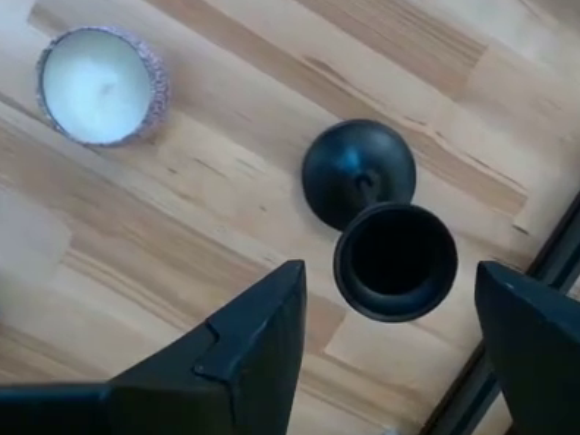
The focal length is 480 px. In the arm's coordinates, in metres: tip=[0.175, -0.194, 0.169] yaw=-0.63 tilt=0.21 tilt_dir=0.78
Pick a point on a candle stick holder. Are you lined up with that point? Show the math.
Candle stick holder: at (375, 232)
Going straight down, the gripper lands at: (390, 249)
Gap right in the picture ≈ -0.005 m
Gap up in the picture ≈ 0.005 m
Picture right, in the arm's axes = (cos(yaw), sin(yaw)) = (cos(-0.63), sin(-0.63)) = (0.808, -0.589)
Picture up, in the arm's axes = (-sin(yaw), cos(yaw)) = (0.589, 0.808)
Move = gap right × picture right + gap up × picture up = -0.005 × (0.808, -0.589) + 0.005 × (0.589, 0.808) = (-0.001, 0.007) m
Target = tip + move = (0.175, -0.194) + (-0.001, 0.007) = (0.174, -0.187) m
Distance to move = √((-0.001)² + 0.007²) = 0.007 m
Lined up (within 0.02 m)? 0.007 < 0.02, so yes
